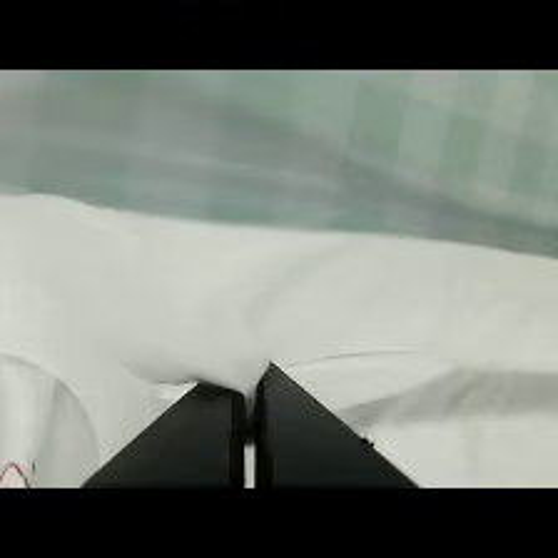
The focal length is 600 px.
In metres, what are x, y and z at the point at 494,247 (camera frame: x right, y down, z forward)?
(0.158, -0.028, 0.404)

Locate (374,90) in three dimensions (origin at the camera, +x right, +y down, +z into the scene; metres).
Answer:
(0.060, -0.104, 0.313)

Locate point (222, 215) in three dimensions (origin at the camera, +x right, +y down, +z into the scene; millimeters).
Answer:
(-17, -34, 275)

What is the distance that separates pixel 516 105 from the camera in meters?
0.39

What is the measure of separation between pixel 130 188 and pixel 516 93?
0.27 meters

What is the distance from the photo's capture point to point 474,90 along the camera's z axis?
1.177 feet

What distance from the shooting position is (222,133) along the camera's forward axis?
0.27 metres

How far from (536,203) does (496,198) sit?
4.9 cm

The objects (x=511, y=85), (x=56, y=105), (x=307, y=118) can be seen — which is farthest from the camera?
(x=511, y=85)

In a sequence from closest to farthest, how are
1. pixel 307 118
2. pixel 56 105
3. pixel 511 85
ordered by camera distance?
pixel 56 105, pixel 307 118, pixel 511 85

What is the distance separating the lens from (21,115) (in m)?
0.22

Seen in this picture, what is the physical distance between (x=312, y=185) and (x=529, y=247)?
0.21 meters

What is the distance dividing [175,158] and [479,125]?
210mm

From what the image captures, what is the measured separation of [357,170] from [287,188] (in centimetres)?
4.7

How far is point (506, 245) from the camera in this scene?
41.3 cm

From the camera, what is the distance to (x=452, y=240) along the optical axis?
1.232 ft

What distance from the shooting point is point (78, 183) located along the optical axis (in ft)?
0.77

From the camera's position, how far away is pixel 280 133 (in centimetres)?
28.4

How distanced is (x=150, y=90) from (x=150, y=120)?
0.01 meters

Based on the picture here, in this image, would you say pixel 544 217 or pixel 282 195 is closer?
pixel 282 195

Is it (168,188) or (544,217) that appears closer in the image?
(168,188)

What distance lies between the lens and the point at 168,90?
0.25m
